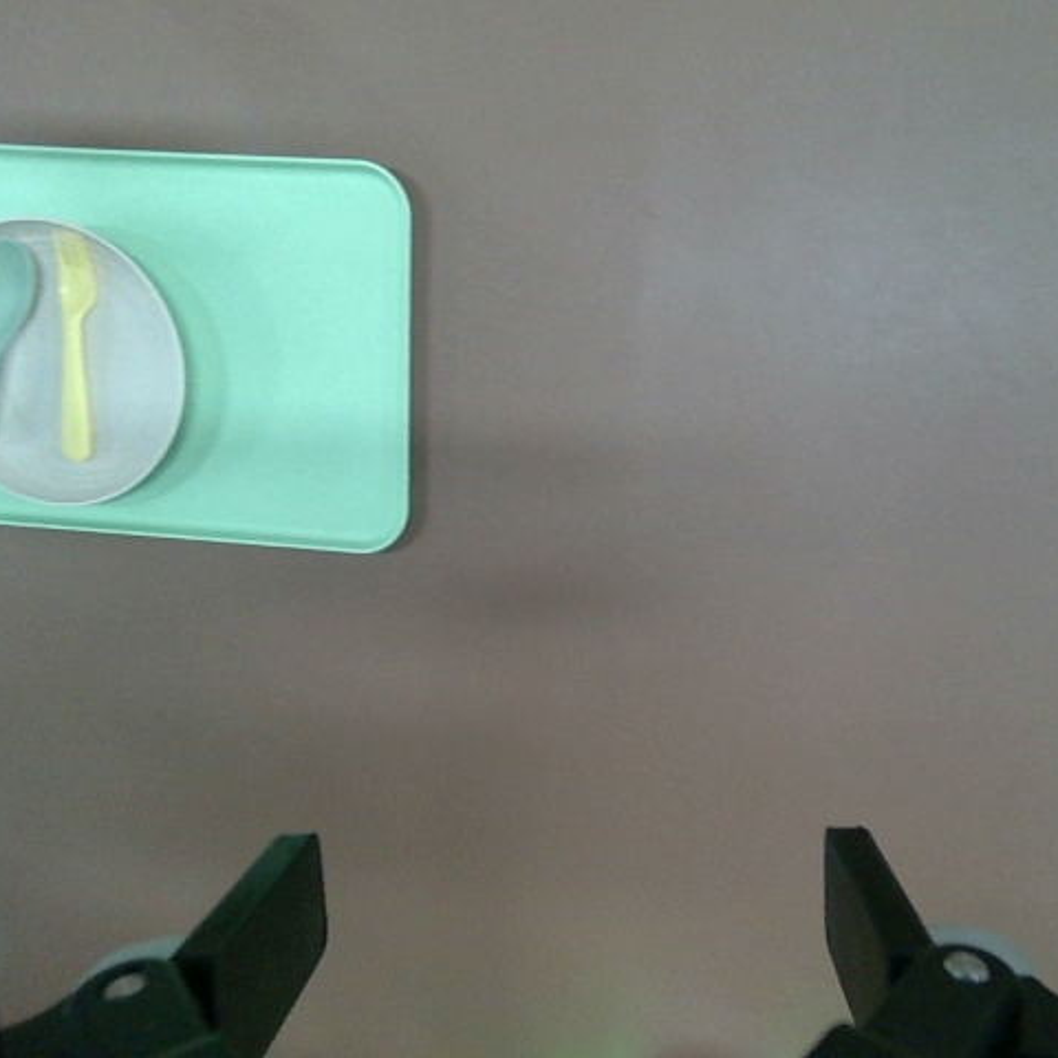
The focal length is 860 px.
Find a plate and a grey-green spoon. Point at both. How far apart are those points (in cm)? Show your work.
Plate: at (128, 329), depth ~ 60.2 cm
Grey-green spoon: at (12, 265), depth ~ 59.8 cm
Offset in the image plane ~ 9.2 cm
Depth offset = 60.2 - 59.8 = 0.4 cm
Straight-line distance = sqrt(offset in the image plane**2 + depth offset**2) = sqrt(9.2**2 + 0.4**2) = 9.2 cm
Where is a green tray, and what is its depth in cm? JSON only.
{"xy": [276, 258], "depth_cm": 58.3}
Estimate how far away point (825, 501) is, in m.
0.586
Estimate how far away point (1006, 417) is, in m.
0.562
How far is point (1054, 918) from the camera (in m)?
0.636
